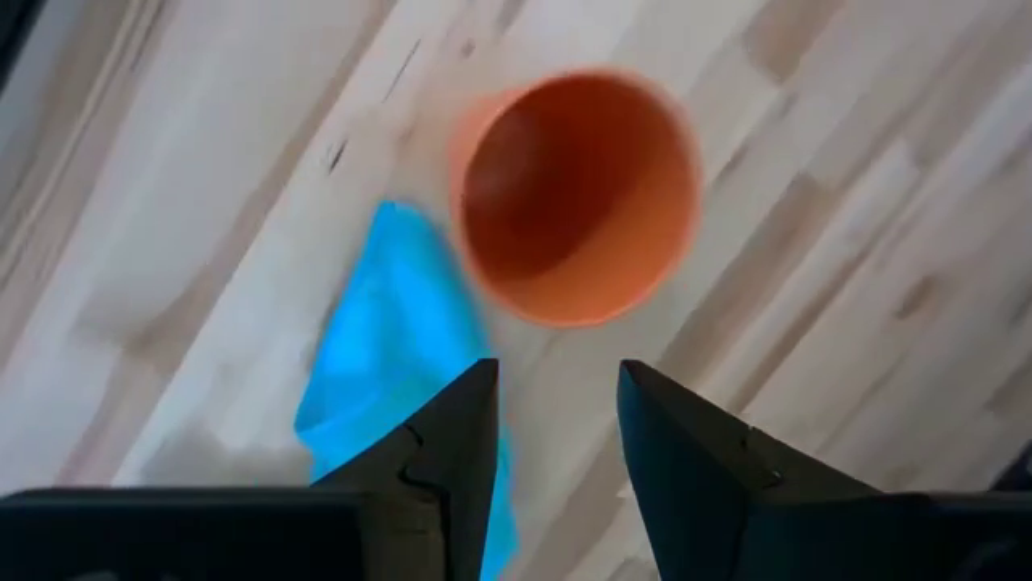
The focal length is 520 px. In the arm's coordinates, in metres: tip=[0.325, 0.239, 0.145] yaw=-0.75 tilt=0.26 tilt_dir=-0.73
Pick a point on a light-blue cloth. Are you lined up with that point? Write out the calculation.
Light-blue cloth: at (407, 338)
Spot straight below the gripper: (506, 299)
Offset right in the picture ≈ -0.029 m
Offset up in the picture ≈ -0.045 m
Picture right, in the arm's axes = (cos(yaw), sin(yaw)) = (cos(-0.75), sin(-0.75)) = (0.732, -0.682)
Picture up, in the arm's axes = (-sin(yaw), cos(yaw)) = (0.682, 0.732)
Move = offset right × picture right + offset up × picture up = -0.029 × (0.732, -0.682) + (-0.045) × (0.682, 0.732) = (-0.052, -0.013) m
Goal = tip + move = (0.325, 0.239) + (-0.052, -0.013) = (0.273, 0.226) m
Distance to move = √((-0.052)² + (-0.013)²) = 0.054 m
Lined up (within 0.02 m)? 0.054 ≥ 0.02, so no
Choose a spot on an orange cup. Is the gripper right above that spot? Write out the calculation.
Orange cup: at (574, 170)
Spot straight below the gripper: (506, 299)
Offset right in the picture ≈ 0.050 m
Offset up in the picture ≈ 0.029 m
Picture right, in the arm's axes = (cos(yaw), sin(yaw)) = (cos(-0.75), sin(-0.75)) = (0.732, -0.682)
Picture up, in the arm's axes = (-sin(yaw), cos(yaw)) = (0.682, 0.732)
Move = offset right × picture right + offset up × picture up = 0.050 × (0.732, -0.682) + 0.029 × (0.682, 0.732) = (0.056, -0.013) m
Goal = tip + move = (0.325, 0.239) + (0.056, -0.013) = (0.381, 0.226) m
Distance to move = √(0.056² + (-0.013)²) = 0.057 m
Lined up (within 0.02 m)? 0.057 ≥ 0.02, so no
